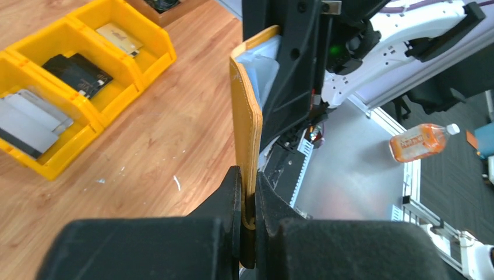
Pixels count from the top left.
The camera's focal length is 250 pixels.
1. What distance is the card holder at (242, 84) from the robot's fingertips in inches? No need to be exact.
2 inches
